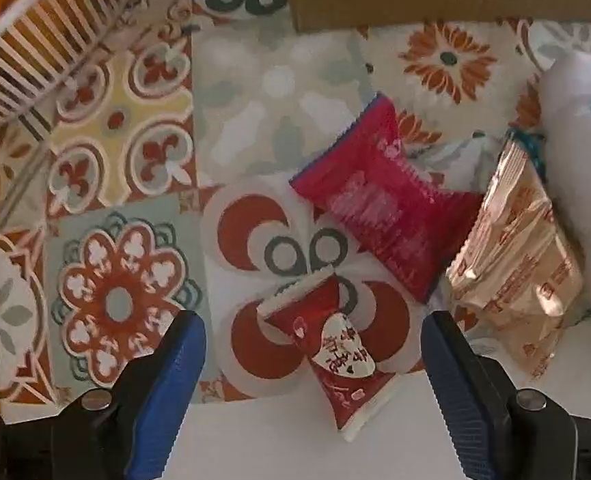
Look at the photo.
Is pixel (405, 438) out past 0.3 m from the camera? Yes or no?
No.
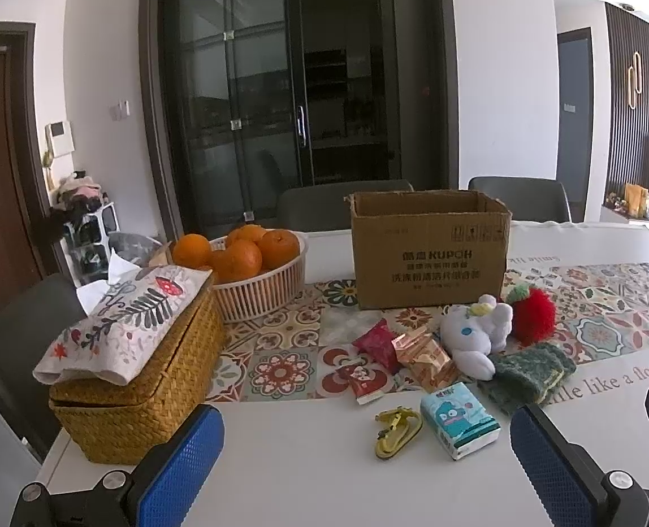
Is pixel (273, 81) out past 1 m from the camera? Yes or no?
Yes.
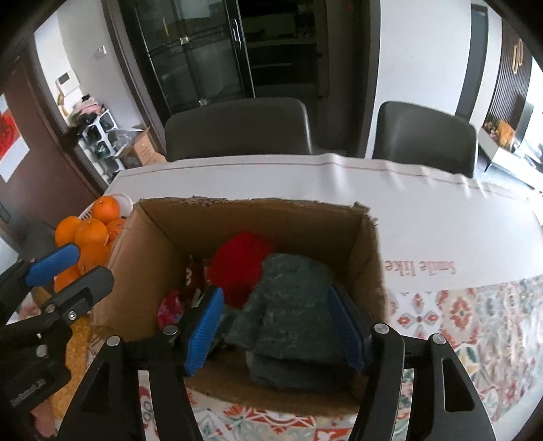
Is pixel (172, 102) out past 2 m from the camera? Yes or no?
No.
